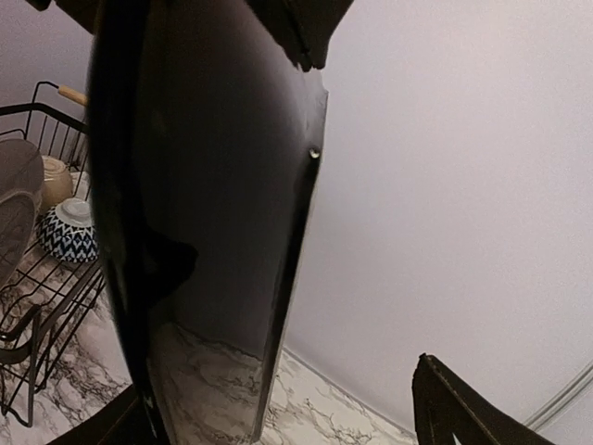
Operator: How far is it from the fingertips to the blue-and-white patterned bowl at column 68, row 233? In centimetres, please.
Robot: 40.8
